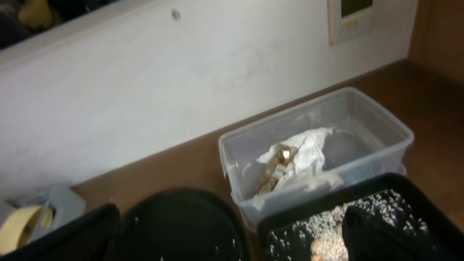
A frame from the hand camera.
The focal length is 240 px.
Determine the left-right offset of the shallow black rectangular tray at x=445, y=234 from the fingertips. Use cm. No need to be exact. 31 cm to the right
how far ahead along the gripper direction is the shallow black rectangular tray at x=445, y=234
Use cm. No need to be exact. ~18 cm
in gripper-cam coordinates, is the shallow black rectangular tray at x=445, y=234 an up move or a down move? down
